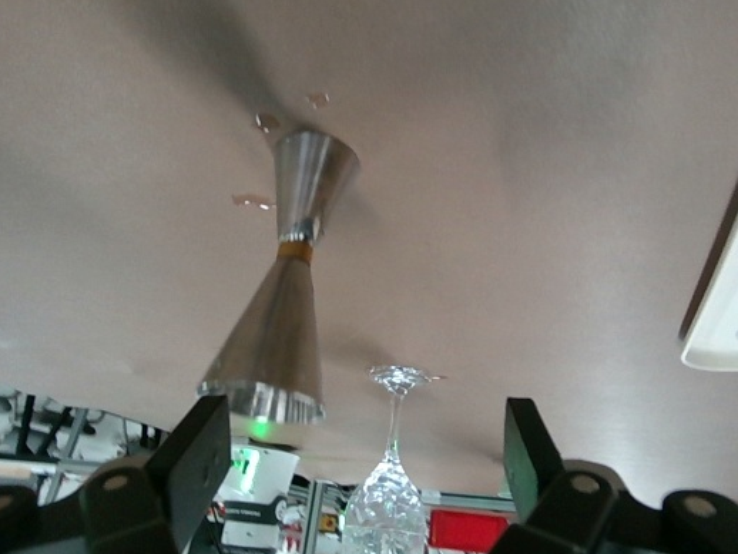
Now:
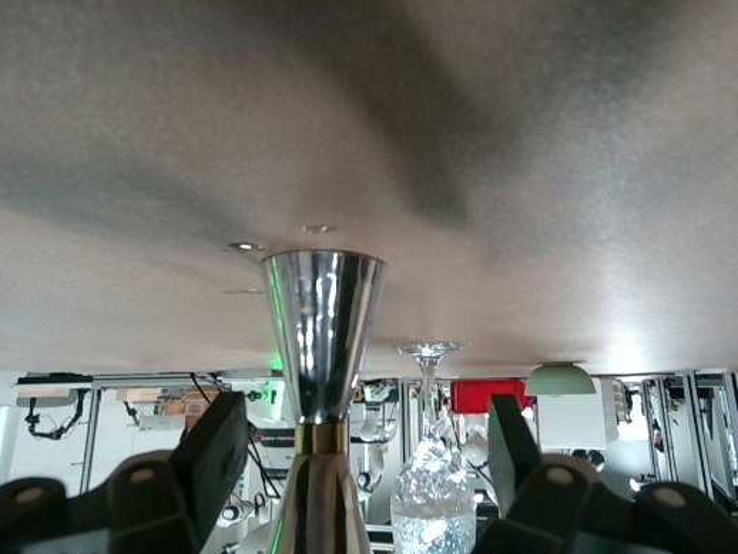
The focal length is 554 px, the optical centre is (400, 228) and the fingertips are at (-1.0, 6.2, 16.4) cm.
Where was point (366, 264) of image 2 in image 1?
[347, 158]
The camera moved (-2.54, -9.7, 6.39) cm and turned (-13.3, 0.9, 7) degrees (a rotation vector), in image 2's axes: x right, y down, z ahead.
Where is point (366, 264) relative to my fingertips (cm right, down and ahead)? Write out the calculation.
Same point in image 1: (347, 158)
Lens distortion: small
Corrected for the turn = (347, 158) rotated by (13.3, -0.9, -7) degrees = (318, 29)
Disparity in y = 29 - 264 = -235 px
Pixels from centre = 29 - 228 = -199 px
Depth = (focal length · move down - pixels from centre · move ahead) / disparity = (554 · (-9.7) - (-199) · 6.39) / (-235) = (-5373.8 - (-1271.61)) / (-235) = -4102.19 / (-235) = 17.5 cm
Right of the camera = (x - centre x) · depth / focal length = (366 - 400) · 17.5 / 554 = -1.1 cm
Down from the camera = (y - centre y) · depth / focal length = (264 - 228) · 17.5 / 554 = 1.1 cm
Offset = (right, down, depth) - fingertips = (-1.1, 1.1, 17.5) - (-1.0, 6.2, 16.4) = (-0.1, -5.1, 1.1) cm
Between the fingers? no
